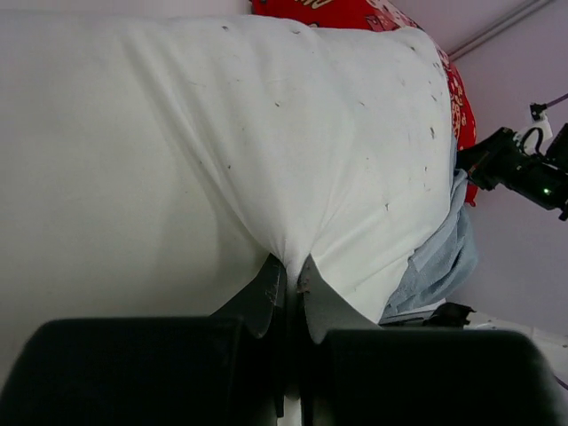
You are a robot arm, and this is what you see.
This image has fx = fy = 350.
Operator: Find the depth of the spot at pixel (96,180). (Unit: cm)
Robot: about 12.3 centimeters
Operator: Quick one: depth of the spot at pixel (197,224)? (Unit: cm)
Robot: about 13.5 centimeters
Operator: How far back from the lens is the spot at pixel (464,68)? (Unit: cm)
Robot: about 102.1 centimeters
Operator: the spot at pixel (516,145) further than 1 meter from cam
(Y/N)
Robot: N
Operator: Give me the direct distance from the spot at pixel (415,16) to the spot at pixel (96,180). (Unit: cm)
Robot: about 99.0 centimeters
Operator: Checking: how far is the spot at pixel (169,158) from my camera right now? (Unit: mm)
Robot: about 133 millimeters
